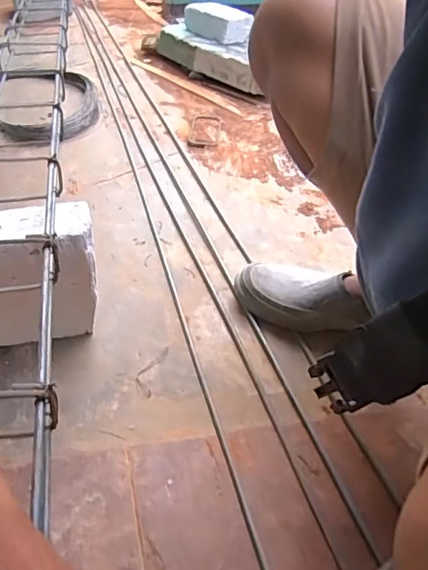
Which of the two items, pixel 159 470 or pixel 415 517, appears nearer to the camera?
pixel 415 517

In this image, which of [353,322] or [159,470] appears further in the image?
[353,322]

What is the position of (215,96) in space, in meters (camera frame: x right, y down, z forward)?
(-0.006, -0.531, 1.264)

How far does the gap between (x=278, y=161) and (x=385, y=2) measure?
2.025 feet

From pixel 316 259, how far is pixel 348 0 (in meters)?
0.483

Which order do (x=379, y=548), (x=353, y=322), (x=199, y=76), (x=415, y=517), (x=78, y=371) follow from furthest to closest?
1. (x=199, y=76)
2. (x=353, y=322)
3. (x=78, y=371)
4. (x=379, y=548)
5. (x=415, y=517)

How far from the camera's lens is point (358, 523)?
604 mm

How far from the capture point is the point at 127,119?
3.820 feet

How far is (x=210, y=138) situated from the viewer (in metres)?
1.125

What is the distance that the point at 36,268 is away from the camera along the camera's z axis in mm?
591

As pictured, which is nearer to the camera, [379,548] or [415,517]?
[415,517]

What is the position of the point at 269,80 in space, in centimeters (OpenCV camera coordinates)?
(5.5, -23.0, 51.4)

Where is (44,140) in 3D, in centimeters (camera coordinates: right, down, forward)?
(-40.9, -35.7, 103.6)

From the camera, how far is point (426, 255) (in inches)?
11.66

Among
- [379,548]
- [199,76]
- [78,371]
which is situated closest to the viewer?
[379,548]

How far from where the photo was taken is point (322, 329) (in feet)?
2.542

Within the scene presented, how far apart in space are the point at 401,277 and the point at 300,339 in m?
0.441

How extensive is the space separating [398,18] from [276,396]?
0.469 meters

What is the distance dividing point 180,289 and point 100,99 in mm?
677

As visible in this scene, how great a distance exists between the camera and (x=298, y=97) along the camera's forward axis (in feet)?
1.649

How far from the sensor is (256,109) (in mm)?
1232

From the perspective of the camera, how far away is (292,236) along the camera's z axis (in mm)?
926

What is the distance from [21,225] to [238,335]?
365 mm
